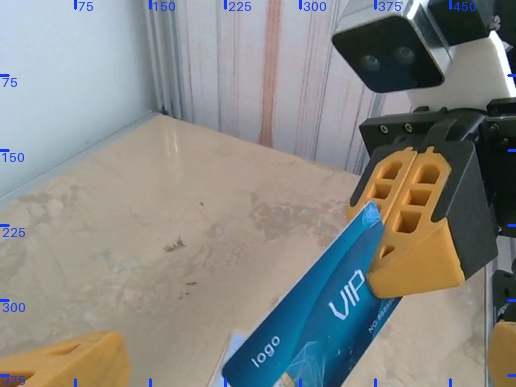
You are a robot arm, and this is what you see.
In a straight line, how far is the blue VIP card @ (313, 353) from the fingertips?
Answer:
approximately 4.6 centimetres
